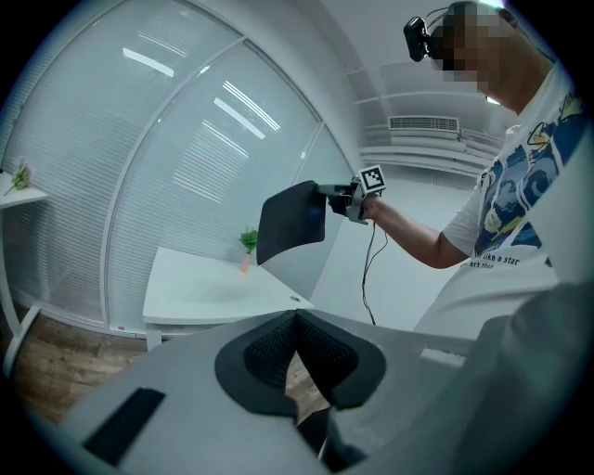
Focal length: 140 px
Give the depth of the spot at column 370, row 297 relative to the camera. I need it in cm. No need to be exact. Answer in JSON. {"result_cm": 171}
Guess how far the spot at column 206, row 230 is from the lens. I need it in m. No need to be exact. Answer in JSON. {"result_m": 0.86}
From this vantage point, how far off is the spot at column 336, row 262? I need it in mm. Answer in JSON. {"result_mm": 2035}
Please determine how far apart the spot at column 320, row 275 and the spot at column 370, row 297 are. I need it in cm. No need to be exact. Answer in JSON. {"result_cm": 79}
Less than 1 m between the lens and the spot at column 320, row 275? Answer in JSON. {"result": false}
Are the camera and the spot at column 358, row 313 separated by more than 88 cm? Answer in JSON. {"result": true}
